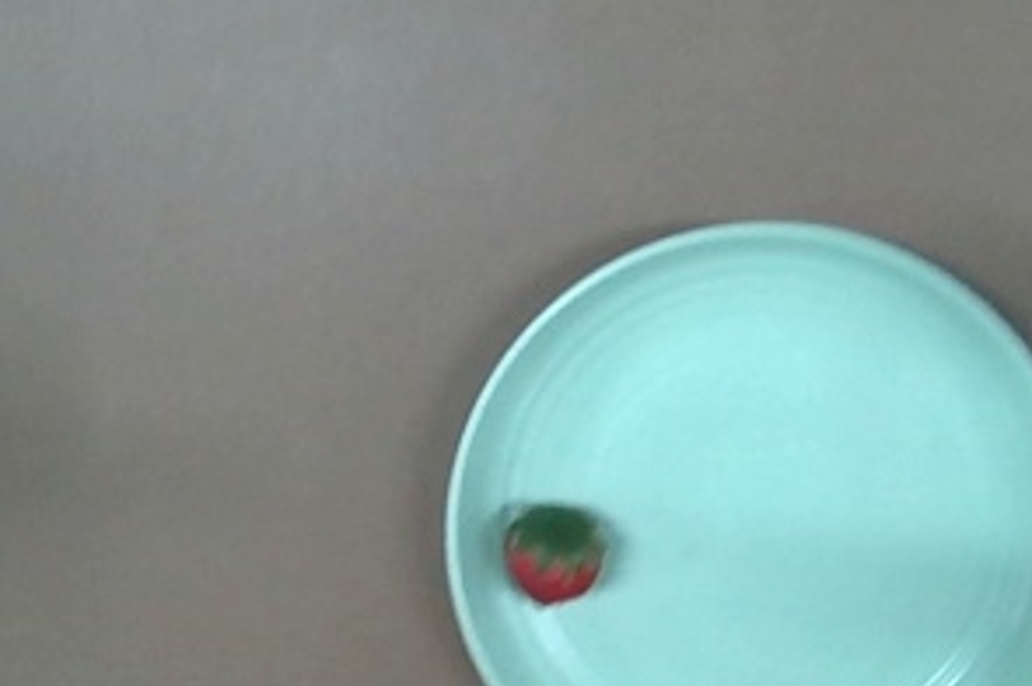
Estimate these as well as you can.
**Placing ten identical items end to end, which would make the longer row: ten of the strawberry at [557, 544] or the plate at [820, 456]?**
the plate

**Does the plate at [820, 456] need a smaller clear spot on the shelf than the strawberry at [557, 544] before the robot sets it down?**
no

